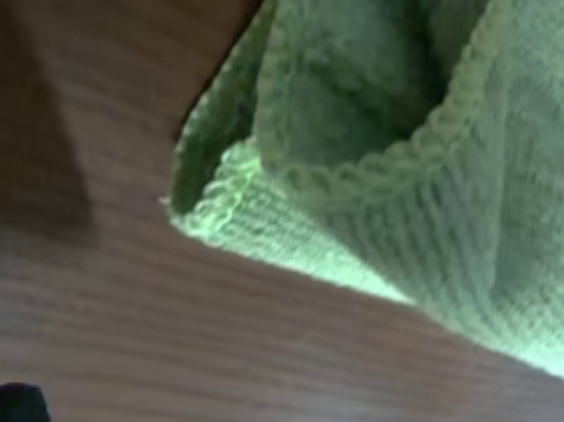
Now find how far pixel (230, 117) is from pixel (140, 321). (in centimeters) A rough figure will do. 4
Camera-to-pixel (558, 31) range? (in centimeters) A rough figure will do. 11
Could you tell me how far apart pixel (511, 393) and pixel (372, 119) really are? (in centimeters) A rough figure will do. 14
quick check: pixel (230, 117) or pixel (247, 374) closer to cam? pixel (230, 117)
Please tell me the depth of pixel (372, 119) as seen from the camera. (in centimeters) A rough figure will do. 10
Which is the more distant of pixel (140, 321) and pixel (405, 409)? pixel (405, 409)
